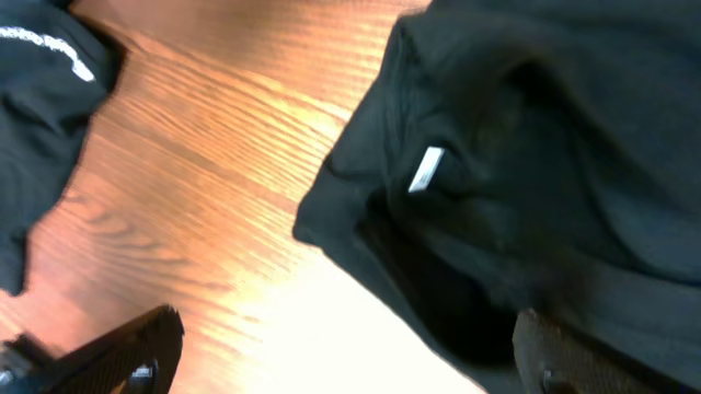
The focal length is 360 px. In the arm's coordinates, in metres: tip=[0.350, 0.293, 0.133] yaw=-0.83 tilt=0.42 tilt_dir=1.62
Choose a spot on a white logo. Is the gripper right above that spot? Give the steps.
White logo: pixel (82, 70)
Going straight down, the gripper lands at: (416, 223)
Gap right in the image: about -0.270 m
Gap up in the image: about 0.100 m
Image right, in the arm's axes = (cos(yaw), sin(yaw)) = (cos(-0.83), sin(-0.83)) = (0.675, -0.738)
Image up, in the arm's axes = (-sin(yaw), cos(yaw)) = (0.738, 0.675)
Move = gap right * image right + gap up * image up = -0.270 * (0.675, -0.738) + 0.100 * (0.738, 0.675) = (-0.108, 0.267) m
Goal = tip + move = (0.350, 0.293) + (-0.108, 0.267) = (0.242, 0.560) m
Distance to move = sqrt((-0.108)^2 + 0.267^2) = 0.288 m
Lined up (within 0.02 m)? 0.288 >= 0.02, so no
